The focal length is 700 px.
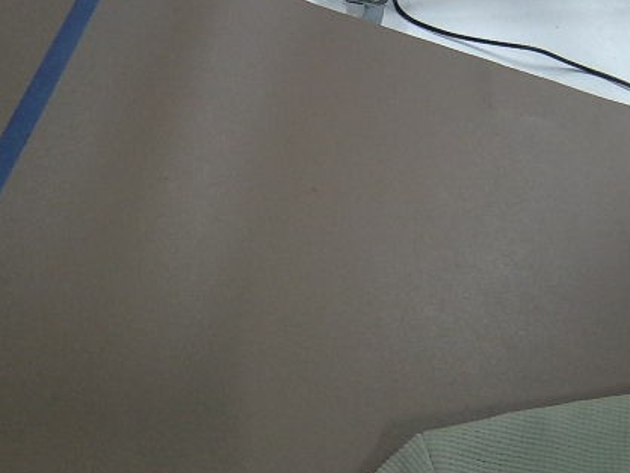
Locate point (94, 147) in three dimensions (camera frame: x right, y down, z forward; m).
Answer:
(-0.089, -0.036, 0.287)

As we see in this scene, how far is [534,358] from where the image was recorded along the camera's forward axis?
0.940 feet

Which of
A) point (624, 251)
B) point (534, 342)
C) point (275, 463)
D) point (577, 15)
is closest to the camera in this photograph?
point (275, 463)

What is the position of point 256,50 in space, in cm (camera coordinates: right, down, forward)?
(-2.8, -8.9, 33.6)

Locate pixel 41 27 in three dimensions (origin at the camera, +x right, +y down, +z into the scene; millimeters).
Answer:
(-120, -92, 312)

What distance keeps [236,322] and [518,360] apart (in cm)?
11.6

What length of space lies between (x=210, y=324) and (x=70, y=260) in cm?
5.6

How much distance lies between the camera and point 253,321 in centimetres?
26.5

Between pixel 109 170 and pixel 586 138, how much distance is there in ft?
0.79

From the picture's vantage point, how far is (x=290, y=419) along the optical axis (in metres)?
0.25

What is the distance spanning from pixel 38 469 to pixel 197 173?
5.00 inches

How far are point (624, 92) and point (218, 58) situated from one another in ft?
1.26

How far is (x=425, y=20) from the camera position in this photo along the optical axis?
0.55 metres

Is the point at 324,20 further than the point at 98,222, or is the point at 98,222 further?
the point at 324,20

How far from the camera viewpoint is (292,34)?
1.142 ft

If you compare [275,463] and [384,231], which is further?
[384,231]

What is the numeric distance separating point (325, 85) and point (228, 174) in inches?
2.91

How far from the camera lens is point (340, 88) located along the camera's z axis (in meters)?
0.34

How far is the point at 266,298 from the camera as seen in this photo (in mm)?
271

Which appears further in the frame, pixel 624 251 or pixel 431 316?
pixel 624 251

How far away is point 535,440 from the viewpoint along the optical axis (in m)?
0.27

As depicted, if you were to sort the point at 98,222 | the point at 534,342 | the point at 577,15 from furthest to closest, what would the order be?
1. the point at 577,15
2. the point at 534,342
3. the point at 98,222

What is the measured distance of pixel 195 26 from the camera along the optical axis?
334mm
